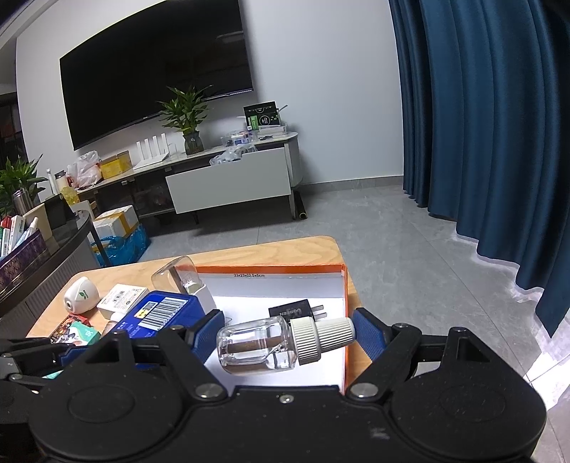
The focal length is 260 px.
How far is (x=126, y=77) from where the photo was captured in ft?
4.03

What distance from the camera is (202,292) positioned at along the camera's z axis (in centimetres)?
26.4

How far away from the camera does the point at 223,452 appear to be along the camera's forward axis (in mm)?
37

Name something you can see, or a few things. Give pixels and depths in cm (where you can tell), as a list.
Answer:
- small clear glass bottle (256,343)
- black charger (292,310): 27.7 cm

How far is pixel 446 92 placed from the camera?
902mm

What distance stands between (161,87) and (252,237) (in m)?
1.13

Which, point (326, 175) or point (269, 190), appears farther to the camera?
point (326, 175)

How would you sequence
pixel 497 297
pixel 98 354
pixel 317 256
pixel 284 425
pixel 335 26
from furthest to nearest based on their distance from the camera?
pixel 335 26
pixel 497 297
pixel 317 256
pixel 98 354
pixel 284 425

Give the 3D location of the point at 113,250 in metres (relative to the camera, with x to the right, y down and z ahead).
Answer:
(-0.894, 0.004, 1.165)

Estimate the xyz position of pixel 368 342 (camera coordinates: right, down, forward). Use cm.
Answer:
(3.7, 4.1, 11.0)

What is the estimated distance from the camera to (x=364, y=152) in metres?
1.59

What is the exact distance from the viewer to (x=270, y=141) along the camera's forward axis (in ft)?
4.02

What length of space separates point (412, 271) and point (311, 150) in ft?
3.40

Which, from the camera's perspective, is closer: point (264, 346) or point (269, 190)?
point (264, 346)

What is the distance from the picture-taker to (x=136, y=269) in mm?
454

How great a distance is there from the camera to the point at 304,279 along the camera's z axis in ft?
1.00

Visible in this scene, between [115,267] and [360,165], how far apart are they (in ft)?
5.14

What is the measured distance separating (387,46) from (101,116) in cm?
194.2
